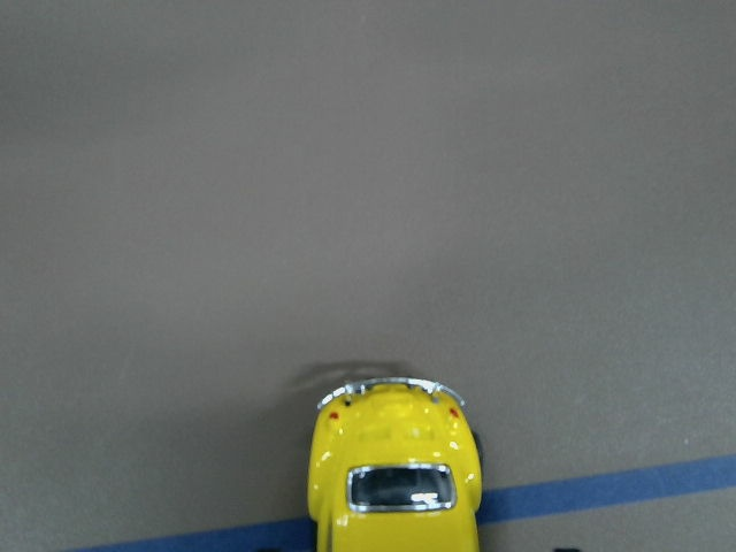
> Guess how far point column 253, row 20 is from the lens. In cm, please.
The depth is 16.6 cm.
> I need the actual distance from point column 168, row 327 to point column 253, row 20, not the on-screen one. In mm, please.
99 mm or so.
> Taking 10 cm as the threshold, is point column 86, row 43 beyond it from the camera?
Yes
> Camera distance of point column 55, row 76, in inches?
Its depth is about 6.4 in.
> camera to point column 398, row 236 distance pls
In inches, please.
Its depth is about 6.5 in.
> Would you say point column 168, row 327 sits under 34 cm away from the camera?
Yes
